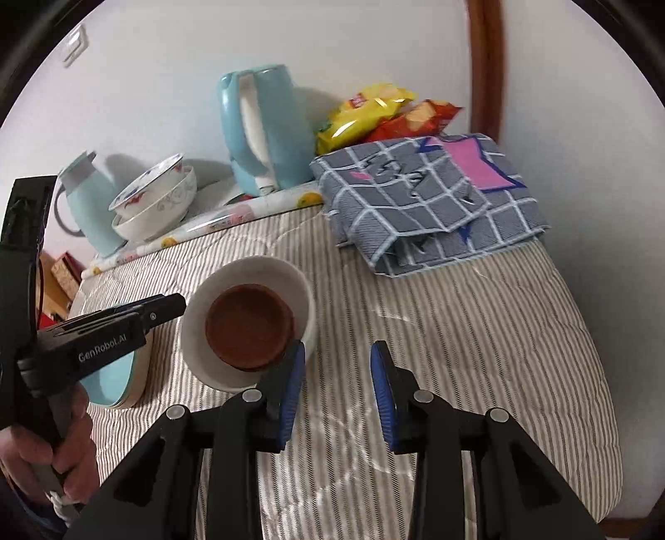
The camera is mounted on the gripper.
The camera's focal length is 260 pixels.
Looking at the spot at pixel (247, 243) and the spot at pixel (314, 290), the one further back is the spot at pixel (247, 243).
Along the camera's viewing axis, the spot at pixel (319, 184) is 29.5 cm out.
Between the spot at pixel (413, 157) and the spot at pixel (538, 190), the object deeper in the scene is the spot at pixel (538, 190).
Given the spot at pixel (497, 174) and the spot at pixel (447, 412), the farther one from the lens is the spot at pixel (497, 174).
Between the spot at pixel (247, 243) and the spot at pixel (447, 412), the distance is 32.3 cm.
